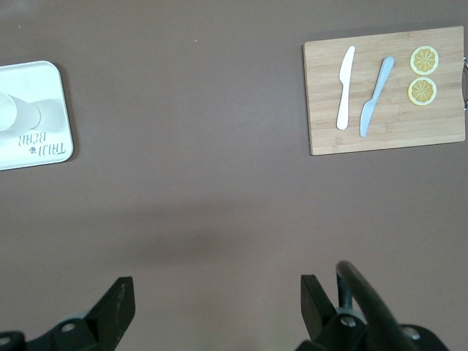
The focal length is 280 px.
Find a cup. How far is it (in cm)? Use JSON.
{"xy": [20, 115], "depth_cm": 55.9}
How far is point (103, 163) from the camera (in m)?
0.633
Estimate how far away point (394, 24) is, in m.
0.593
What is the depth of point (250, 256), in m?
0.645
